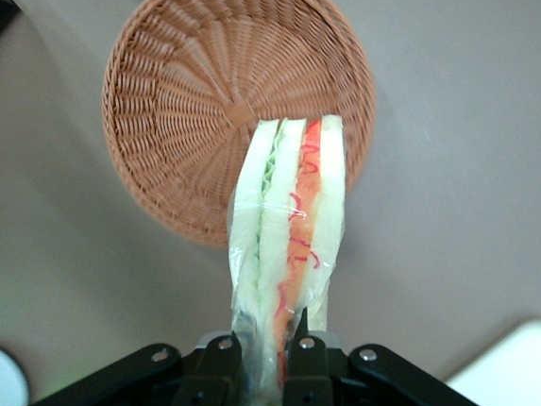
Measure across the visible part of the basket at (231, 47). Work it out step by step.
Physical size ≈ 29.0 cm
Edges: (110, 154), (356, 40)
Size in pixels = √((356 - 110)² + (154 - 40)²) = 271 px
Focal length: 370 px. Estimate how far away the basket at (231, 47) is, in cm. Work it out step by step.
Distance = focal length · physical size / size in pixels = 370 · 29.0 / 271 = 39.6 cm
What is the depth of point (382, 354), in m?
0.108
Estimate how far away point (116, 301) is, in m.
0.488
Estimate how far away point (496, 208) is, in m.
0.417
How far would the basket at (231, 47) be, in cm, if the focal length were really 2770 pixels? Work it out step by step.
Distance = focal length · physical size / size in pixels = 2770 · 29.0 / 271 = 296.4 cm
